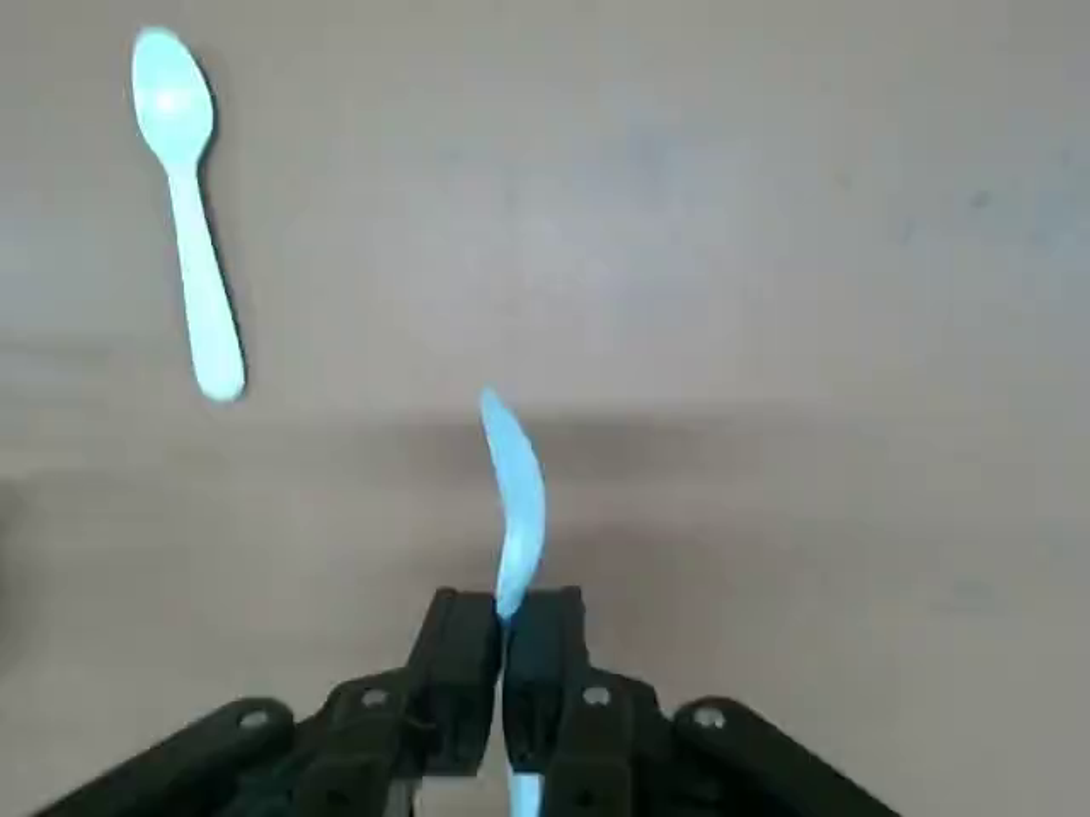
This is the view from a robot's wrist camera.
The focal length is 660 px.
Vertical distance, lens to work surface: 31 cm.
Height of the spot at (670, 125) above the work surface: 0 cm.
